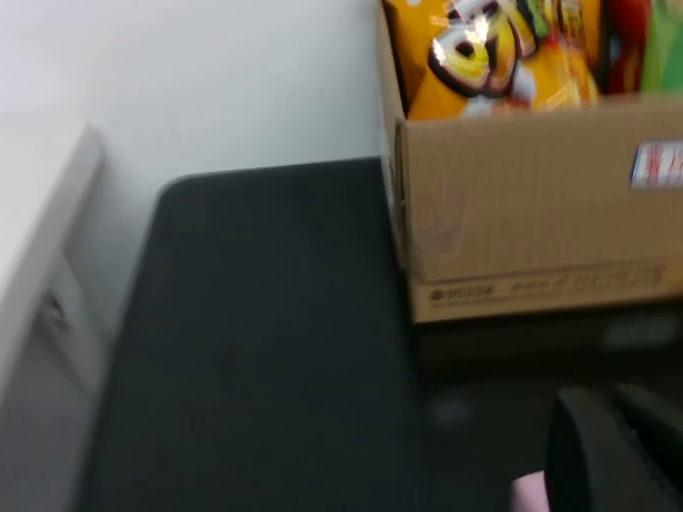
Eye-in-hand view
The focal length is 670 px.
Operator: is the camera less than 20 cm away from point (x=430, y=204)
Return a boolean.
Robot: False
Operator: In this image, is point (x=105, y=82) over 28 cm away from the camera? Return a boolean.
Robot: True
Operator: In terms of distance from the camera, does point (x=113, y=293) exceed point (x=409, y=374)? Return a boolean.
Robot: True
Operator: Give an estimate of the distance between point (x=105, y=82) and point (x=10, y=350).
Robot: 27.1 cm
